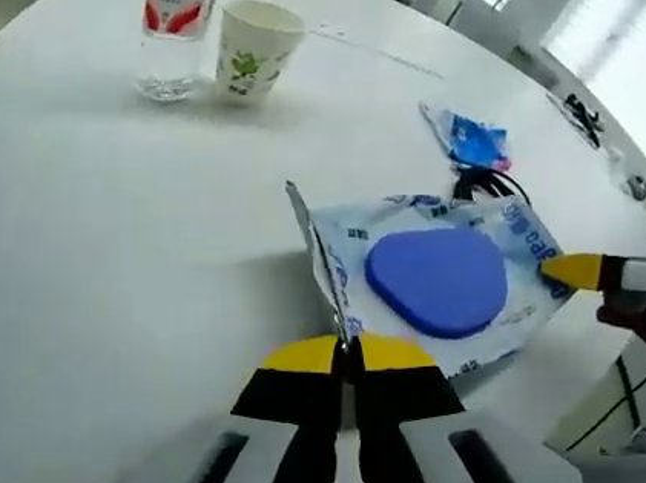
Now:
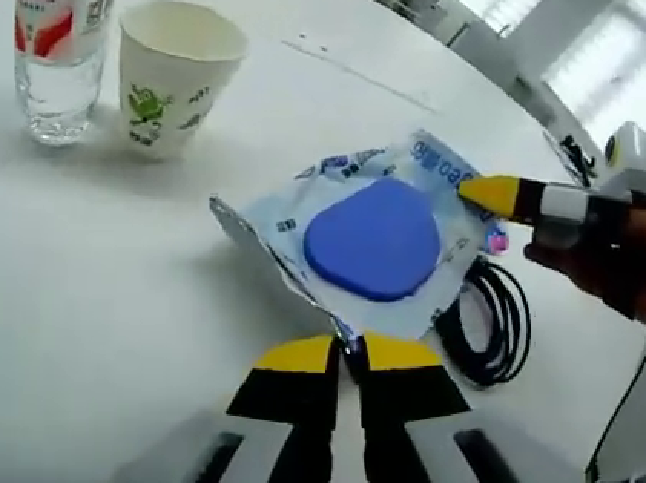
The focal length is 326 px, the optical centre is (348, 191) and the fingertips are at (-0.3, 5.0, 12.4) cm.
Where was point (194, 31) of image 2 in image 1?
[271, 16]
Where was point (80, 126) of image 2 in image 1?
[187, 86]
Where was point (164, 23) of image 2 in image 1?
[253, 12]
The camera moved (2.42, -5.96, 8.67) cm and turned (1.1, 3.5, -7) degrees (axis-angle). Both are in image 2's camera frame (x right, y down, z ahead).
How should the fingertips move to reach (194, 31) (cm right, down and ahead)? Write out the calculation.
Same point in image 1: (271, 16)
Lens distortion: too large to triangulate
Estimated depth ~ 16.0 cm
Right of the camera ~ -9.1 cm
Down from the camera ~ -9.5 cm
From the fingertips = (right, down, depth) - fingertips = (-9.1, -9.5, 16.0) - (-0.3, 5.0, 12.4) = (-8.8, -14.5, 3.6) cm
Between the fingers? no
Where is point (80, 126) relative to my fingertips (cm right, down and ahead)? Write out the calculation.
Same point in image 1: (187, 86)
Lens distortion: too large to triangulate
Estimated depth ~ 14.5 cm
Right of the camera ~ -16.3 cm
Down from the camera ~ -4.0 cm
From the fingertips = (right, down, depth) - fingertips = (-16.3, -4.0, 14.5) - (-0.3, 5.0, 12.4) = (-16.0, -9.0, 2.1) cm
Between the fingers? no
